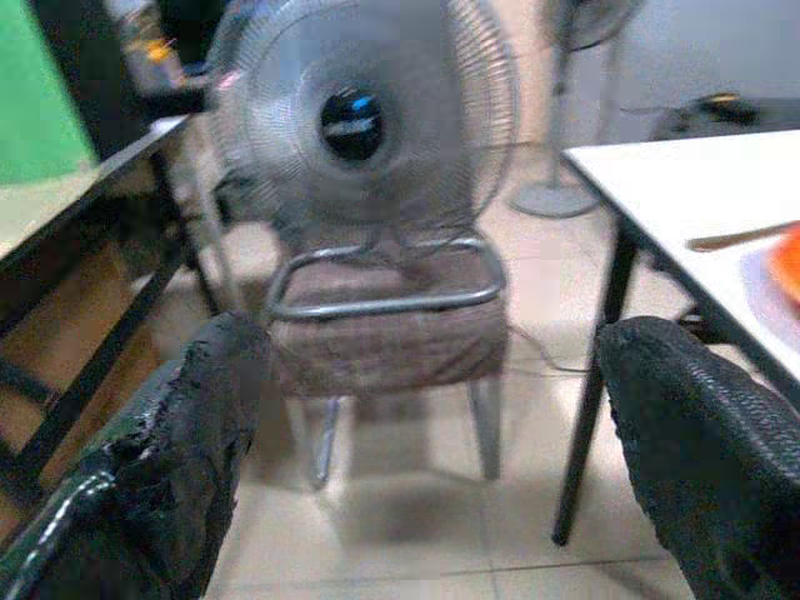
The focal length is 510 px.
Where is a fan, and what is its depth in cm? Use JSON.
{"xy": [365, 113], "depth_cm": 66.4}
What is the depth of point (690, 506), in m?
0.072
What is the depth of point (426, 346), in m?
0.776
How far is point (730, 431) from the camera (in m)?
0.063
